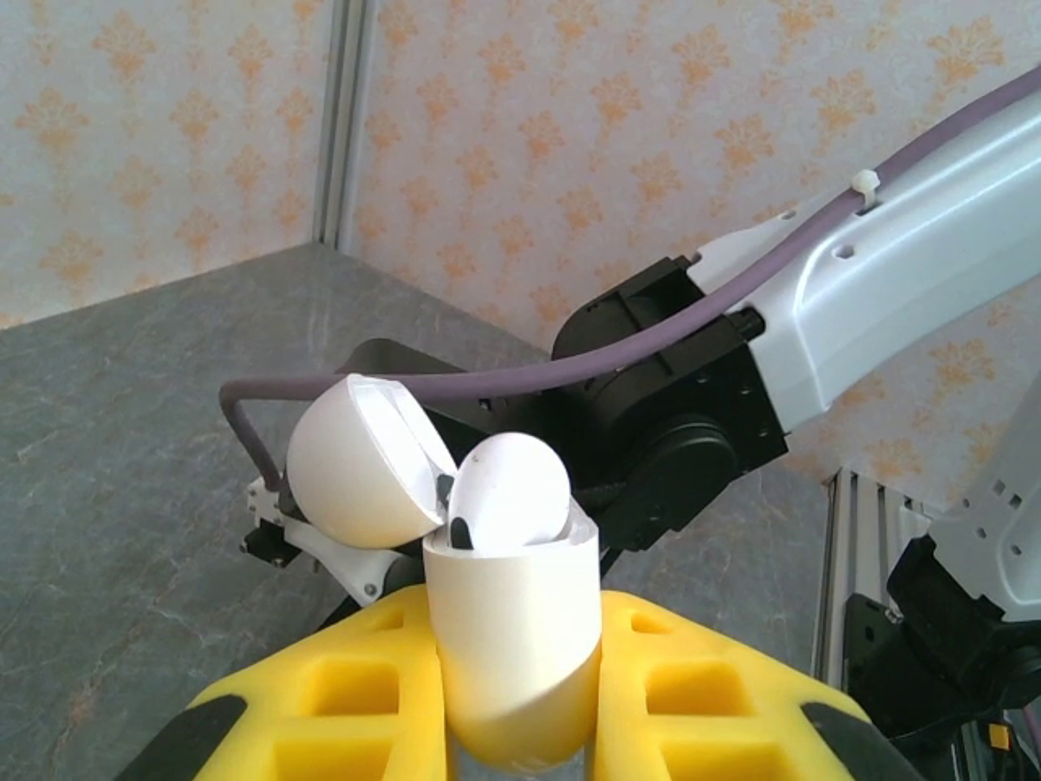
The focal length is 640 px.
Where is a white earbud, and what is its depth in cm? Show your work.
Position in the image: (511, 492)
Edges: (449, 498), (567, 488)
Span in pixels = √((567 − 449)² + (498 − 488)²) = 118 px
Real span ≈ 1.4 cm
Distance from the camera = focal length × real span / span in pixels = 640 × 1.4 / 118 = 7.6 cm
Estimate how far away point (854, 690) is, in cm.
44.8
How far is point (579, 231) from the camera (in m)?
0.750
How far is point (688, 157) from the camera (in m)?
0.667
